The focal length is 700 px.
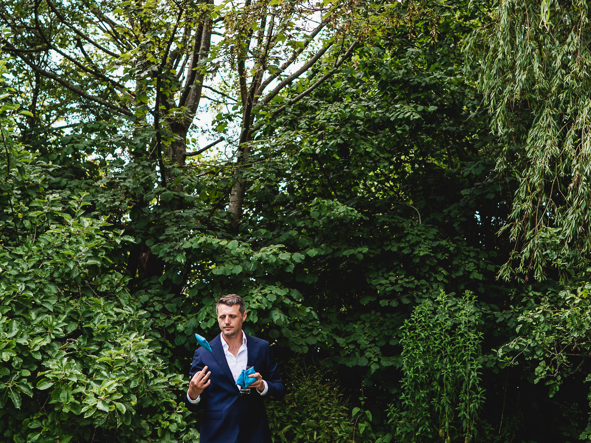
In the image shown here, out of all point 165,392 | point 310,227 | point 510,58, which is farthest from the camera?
point 310,227

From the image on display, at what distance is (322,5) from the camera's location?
24.1ft

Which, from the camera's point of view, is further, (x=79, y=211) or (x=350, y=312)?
(x=350, y=312)

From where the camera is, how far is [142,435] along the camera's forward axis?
4.93 metres

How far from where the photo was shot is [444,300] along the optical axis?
7322 mm

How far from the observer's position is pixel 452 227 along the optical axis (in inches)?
334

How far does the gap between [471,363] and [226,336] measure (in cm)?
364

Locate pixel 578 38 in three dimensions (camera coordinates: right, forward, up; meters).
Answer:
(2.21, 5.50, 1.43)

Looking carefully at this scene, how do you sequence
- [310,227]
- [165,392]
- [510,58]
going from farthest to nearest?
[310,227]
[510,58]
[165,392]

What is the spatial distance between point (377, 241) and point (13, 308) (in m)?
4.66

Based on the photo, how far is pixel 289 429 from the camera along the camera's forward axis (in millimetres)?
7679

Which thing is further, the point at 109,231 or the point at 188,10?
the point at 188,10

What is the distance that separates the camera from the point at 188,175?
7.64m

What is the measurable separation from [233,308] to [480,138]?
492 cm

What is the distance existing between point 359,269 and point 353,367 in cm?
119

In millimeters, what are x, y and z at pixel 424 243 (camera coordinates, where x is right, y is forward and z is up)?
(1471, 7950, -251)

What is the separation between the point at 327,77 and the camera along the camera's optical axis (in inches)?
354

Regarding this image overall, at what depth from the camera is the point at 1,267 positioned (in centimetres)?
443

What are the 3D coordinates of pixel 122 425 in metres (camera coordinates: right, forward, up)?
(-1.14, 4.53, -1.34)

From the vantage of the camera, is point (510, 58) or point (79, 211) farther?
point (510, 58)

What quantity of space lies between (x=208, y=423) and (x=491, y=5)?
6.09 meters

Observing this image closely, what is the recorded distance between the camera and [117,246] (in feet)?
19.5

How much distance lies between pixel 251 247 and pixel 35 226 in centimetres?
239
